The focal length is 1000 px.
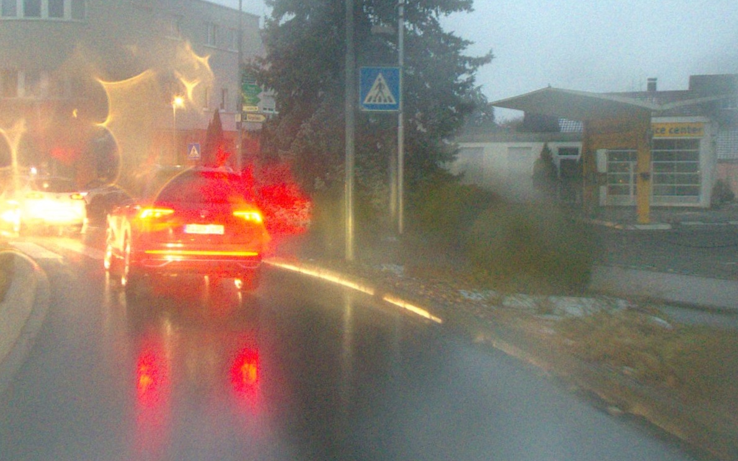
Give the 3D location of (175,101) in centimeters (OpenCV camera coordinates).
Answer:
(-1051, -662, 5353)

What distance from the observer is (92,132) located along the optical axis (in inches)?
1737

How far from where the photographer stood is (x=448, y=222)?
21679 millimetres

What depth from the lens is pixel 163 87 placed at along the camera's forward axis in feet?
170

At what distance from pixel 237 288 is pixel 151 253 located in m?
1.16

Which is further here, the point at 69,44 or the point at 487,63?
the point at 69,44

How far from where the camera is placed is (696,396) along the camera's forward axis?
706 cm

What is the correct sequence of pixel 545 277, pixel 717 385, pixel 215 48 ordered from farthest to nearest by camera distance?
pixel 215 48
pixel 545 277
pixel 717 385

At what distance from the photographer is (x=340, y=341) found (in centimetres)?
1758

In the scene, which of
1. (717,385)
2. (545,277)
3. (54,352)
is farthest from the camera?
(545,277)

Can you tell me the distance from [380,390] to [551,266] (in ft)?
15.8

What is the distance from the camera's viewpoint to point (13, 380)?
754cm

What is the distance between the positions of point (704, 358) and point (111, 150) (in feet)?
157

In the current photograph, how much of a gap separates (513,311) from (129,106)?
40501 millimetres

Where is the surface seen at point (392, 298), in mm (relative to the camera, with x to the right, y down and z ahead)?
(302, 839, 13150)

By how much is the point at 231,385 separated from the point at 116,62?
126 ft

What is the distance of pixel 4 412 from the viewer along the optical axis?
6.66 m

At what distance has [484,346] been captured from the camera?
9819mm

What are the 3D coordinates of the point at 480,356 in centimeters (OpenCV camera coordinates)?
(99, 107, 910)

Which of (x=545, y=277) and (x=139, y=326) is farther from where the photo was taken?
(x=545, y=277)

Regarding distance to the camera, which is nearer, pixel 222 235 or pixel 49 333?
pixel 49 333

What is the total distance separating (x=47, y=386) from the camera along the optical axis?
23.8 ft

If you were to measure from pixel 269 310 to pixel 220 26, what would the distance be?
47169mm
